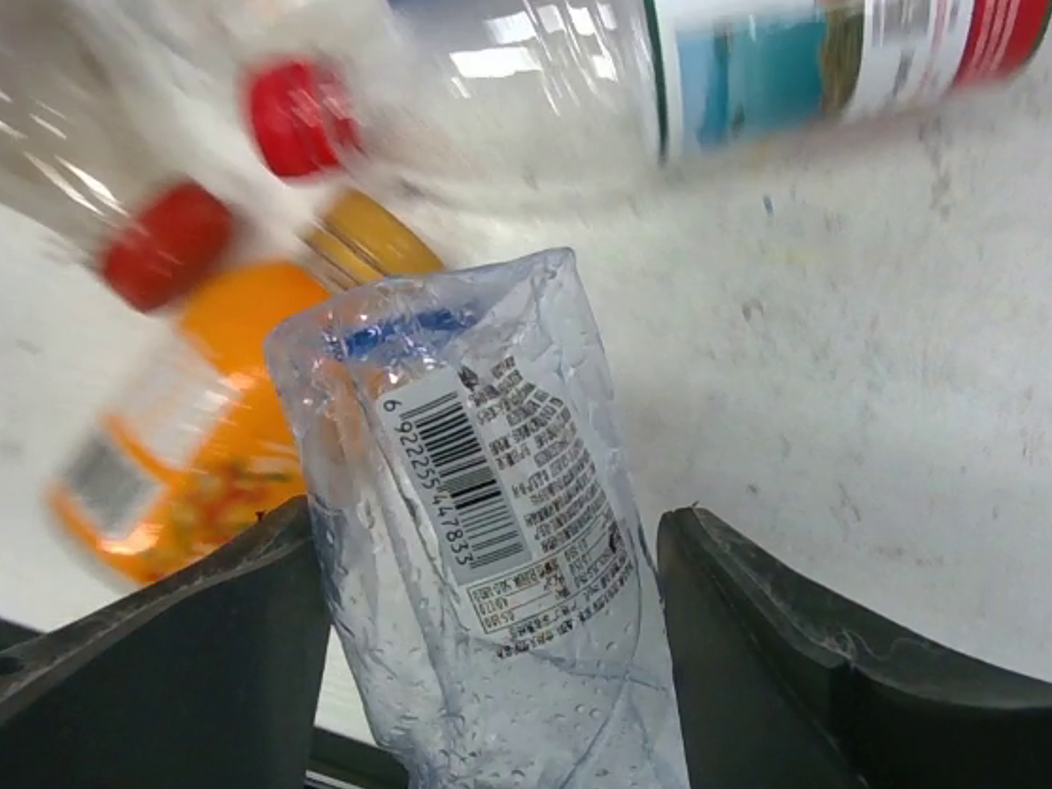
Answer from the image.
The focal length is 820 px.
Prompt: right or left: where does the barcode sticker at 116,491 have to go to get to the yellow cap at 361,240?
Response: right

Prompt: To reach the barcode sticker in this image, which way should the yellow cap at 361,240 go vertically?
Response: down

Prompt: To end up at the red cap at 170,240, should the yellow cap at 361,240 be nudged left or right?
Response: left

Prompt: is the barcode sticker more than 28mm across
Response: No.

Prompt: Which way does the red cap at 170,240 have to go in the picture to reach the barcode sticker? Up or down?
Response: down

